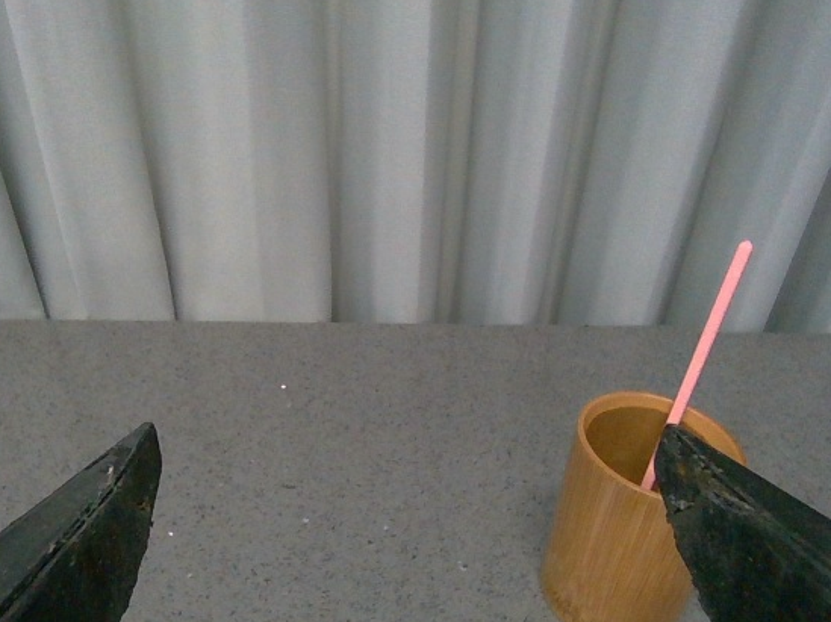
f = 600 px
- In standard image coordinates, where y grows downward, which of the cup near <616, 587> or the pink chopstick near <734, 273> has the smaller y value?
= the pink chopstick
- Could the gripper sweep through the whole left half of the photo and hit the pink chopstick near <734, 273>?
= no
